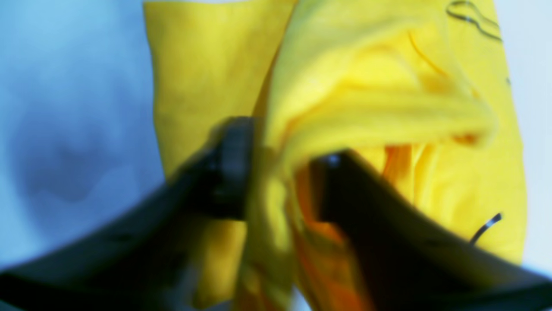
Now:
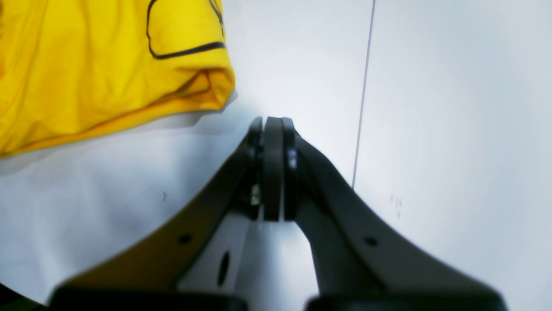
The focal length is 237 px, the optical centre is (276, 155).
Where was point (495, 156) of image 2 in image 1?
out of view
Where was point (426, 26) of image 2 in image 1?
out of view
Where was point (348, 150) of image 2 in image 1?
out of view
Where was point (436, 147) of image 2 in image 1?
out of view
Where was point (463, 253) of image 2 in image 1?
out of view
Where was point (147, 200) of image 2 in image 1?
out of view
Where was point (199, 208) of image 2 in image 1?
on the gripper
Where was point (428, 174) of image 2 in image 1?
out of view
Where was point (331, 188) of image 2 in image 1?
on the gripper
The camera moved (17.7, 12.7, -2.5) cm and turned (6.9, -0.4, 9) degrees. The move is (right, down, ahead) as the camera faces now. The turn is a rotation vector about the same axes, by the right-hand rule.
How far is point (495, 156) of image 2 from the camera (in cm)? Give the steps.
Match in image 1: out of view, so can't triangulate
Depth by eye ~ 18.8 cm
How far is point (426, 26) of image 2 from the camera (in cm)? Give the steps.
Match in image 1: out of view, so can't triangulate
Depth by eye ~ 19.6 cm
